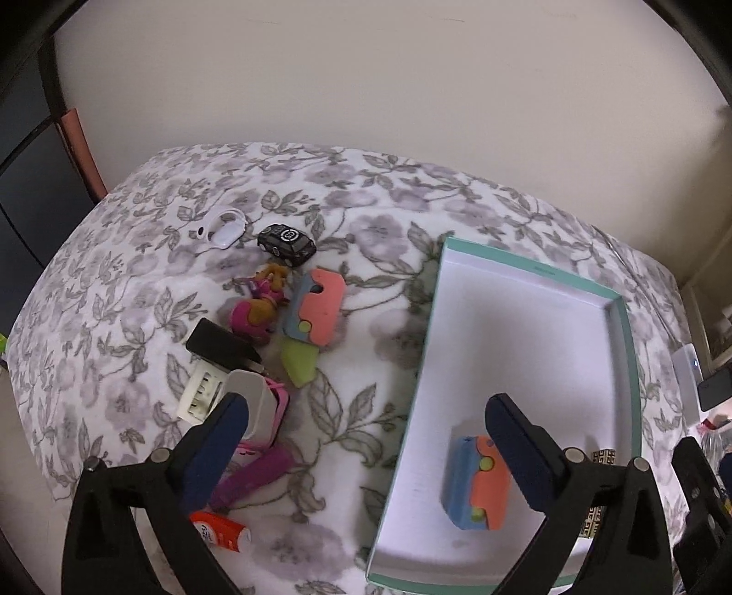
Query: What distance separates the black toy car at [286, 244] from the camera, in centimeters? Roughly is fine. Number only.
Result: 27
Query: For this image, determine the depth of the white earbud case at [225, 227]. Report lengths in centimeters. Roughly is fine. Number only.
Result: 31
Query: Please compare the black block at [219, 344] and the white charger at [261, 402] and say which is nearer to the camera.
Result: white charger
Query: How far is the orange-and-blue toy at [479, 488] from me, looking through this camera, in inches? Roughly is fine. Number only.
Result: 6
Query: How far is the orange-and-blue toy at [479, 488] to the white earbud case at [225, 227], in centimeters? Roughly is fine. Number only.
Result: 37
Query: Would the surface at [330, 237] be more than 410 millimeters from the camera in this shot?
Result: No
